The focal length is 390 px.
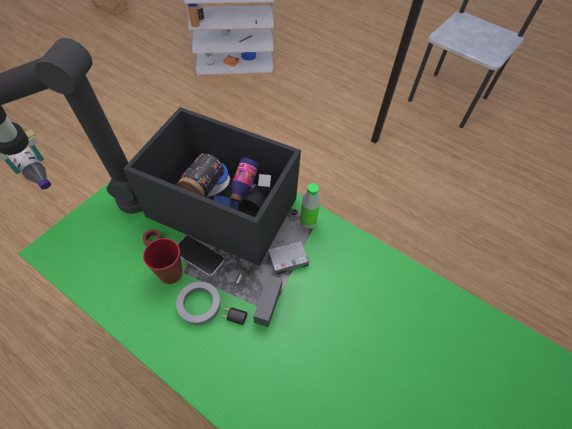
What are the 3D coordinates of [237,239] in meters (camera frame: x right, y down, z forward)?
(-0.126, 0.064, 1.021)

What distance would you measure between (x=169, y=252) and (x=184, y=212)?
0.116 metres

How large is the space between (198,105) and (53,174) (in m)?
0.952

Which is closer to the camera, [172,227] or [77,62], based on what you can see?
[77,62]

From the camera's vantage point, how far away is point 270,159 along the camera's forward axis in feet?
3.658

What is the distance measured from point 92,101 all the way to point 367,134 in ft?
6.137

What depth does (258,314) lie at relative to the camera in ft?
3.166

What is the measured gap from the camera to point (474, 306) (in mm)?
1051

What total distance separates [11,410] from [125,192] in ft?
3.695

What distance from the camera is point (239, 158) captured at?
117.3 centimetres

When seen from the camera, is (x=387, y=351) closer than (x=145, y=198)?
Yes

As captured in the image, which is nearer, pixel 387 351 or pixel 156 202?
pixel 387 351

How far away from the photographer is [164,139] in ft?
3.584

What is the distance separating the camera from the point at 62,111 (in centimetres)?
248.3

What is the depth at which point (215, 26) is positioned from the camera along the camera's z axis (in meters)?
2.485

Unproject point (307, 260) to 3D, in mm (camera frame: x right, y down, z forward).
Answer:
(58, 127, 1078)

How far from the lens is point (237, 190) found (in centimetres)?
103.3
